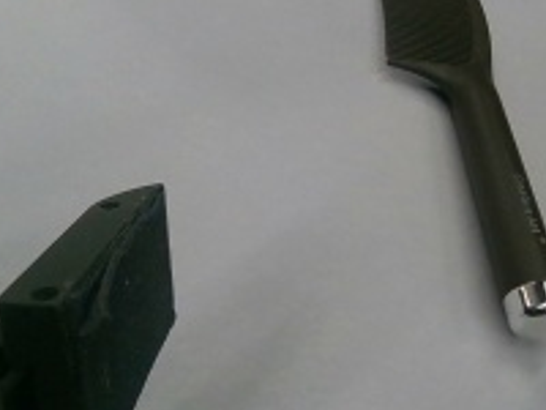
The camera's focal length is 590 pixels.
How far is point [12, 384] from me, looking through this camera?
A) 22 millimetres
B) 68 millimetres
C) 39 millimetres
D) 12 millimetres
B
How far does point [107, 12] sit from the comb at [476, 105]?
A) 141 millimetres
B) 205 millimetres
A
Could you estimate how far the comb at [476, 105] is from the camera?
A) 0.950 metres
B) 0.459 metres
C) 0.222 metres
C
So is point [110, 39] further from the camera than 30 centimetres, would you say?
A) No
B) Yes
A
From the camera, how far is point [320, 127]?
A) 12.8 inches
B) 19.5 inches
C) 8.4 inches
C
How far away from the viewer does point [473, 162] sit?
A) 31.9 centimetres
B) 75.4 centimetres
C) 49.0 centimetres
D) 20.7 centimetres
D
